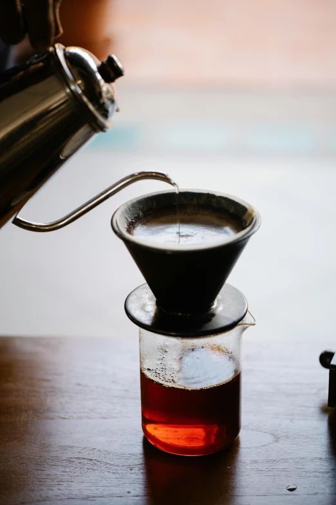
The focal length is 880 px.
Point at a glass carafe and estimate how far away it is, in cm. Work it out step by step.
Pixel: (191, 389)
Endpoints: (181, 454), (200, 336)
Apparent size = √((200 − 181)² + (454 − 336)²) = 120 px
Actual size ≈ 9.8 cm
Depth = focal length × actual size ÷ apparent size = 880 × 9.8 ÷ 120 = 71.9 cm
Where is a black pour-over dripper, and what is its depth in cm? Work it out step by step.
Pixel: (185, 262)
Endpoints: (114, 231), (236, 260)
Apparent size = √((236 − 114)² + (260 − 231)²) = 125 px
Actual size ≈ 9.8 cm
Depth = focal length × actual size ÷ apparent size = 880 × 9.8 ÷ 125 = 69.0 cm
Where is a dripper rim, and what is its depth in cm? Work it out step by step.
Pixel: (186, 246)
Endpoints: (112, 227), (260, 223)
Apparent size = √((260 − 112)² + (227 − 223)²) = 148 px
Actual size ≈ 11.2 cm
Depth = focal length × actual size ÷ apparent size = 880 × 11.2 ÷ 148 = 66.6 cm
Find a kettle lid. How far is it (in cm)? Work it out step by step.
Pixel: (91, 80)
Endpoints: (58, 43), (110, 125)
Apparent size = √((110 − 58)² + (125 − 43)²) = 97 px
Actual size ≈ 7.5 cm
Depth = focal length × actual size ÷ apparent size = 880 × 7.5 ÷ 97 = 68.0 cm
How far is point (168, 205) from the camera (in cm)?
74.4
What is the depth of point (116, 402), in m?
0.801
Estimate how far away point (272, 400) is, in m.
0.797
